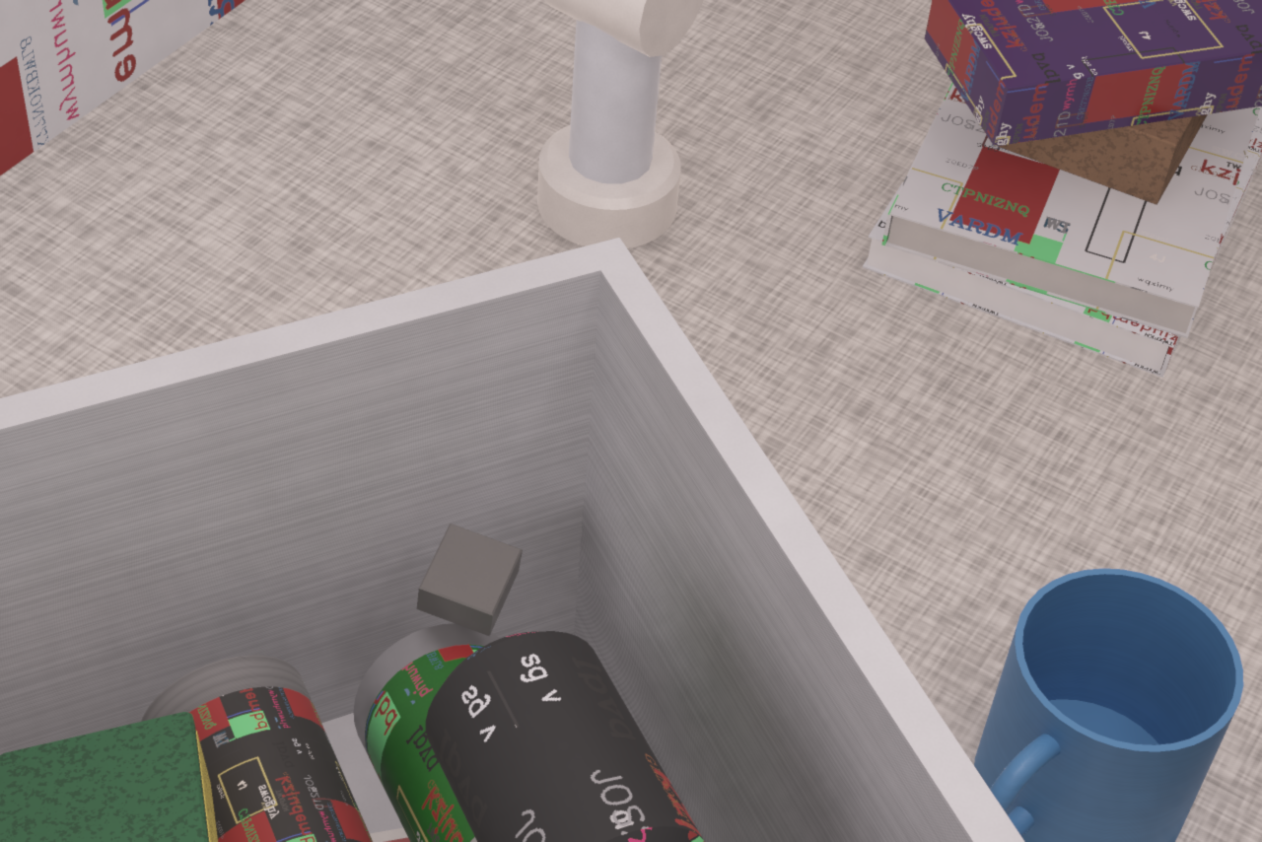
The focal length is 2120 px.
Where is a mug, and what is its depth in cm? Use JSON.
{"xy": [1115, 687], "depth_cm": 90.1}
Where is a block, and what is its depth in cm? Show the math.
Pixel: (468, 579)
Edge pixels: (452, 622), (484, 536)
Span in the image = √((484 - 452)² + (622 - 536)²) = 92 px
Actual span ≈ 3.4 cm
Distance = focal length × actual span / span in the image = 2120 × 3.4 / 92 = 78.3 cm
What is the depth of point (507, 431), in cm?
80.3
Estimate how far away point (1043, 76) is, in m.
1.027
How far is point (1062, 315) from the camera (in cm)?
106.7
